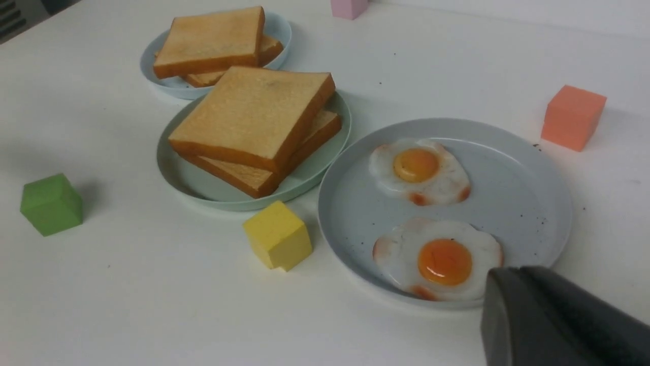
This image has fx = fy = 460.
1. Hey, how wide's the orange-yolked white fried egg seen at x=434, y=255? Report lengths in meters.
0.089 m
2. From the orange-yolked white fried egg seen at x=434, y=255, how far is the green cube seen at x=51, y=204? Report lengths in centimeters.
31.8 cm
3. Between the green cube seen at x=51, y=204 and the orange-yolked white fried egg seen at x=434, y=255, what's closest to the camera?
The orange-yolked white fried egg
